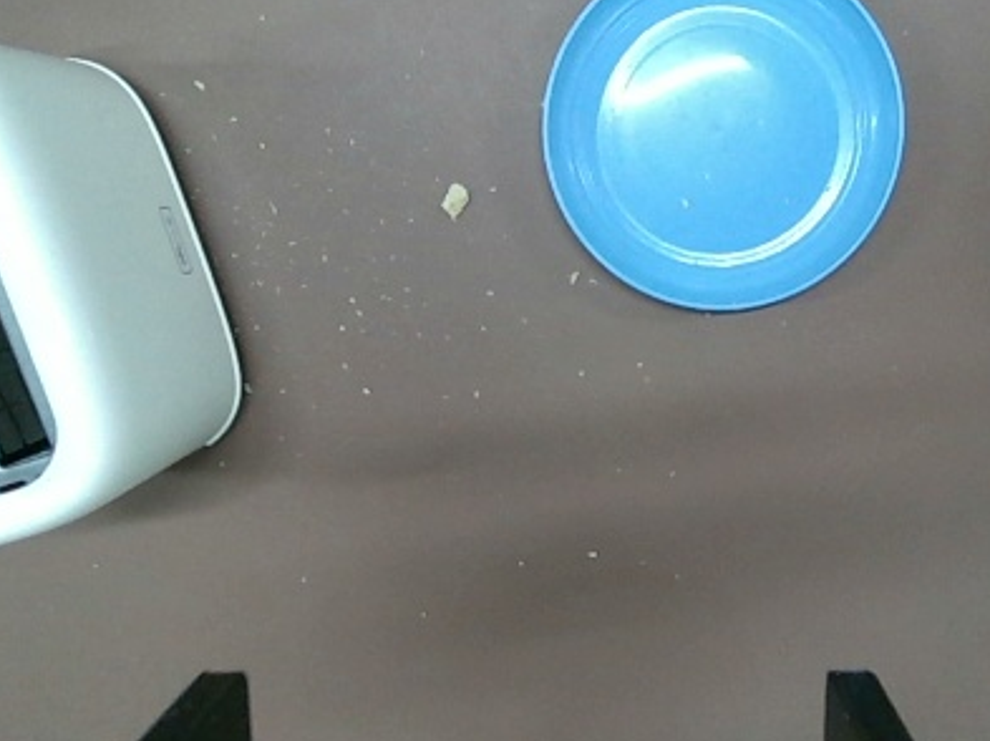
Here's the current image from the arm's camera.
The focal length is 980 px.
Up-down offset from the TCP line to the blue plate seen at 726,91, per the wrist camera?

up by 15.7 cm

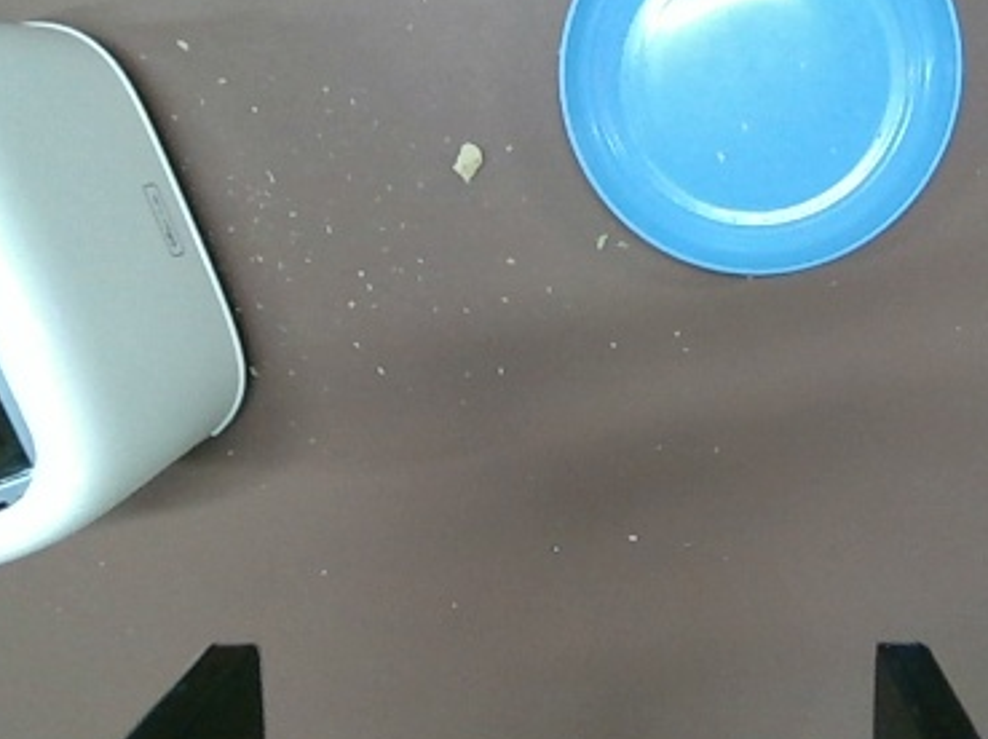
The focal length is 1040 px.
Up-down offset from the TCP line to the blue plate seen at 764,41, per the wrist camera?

up by 14.7 cm

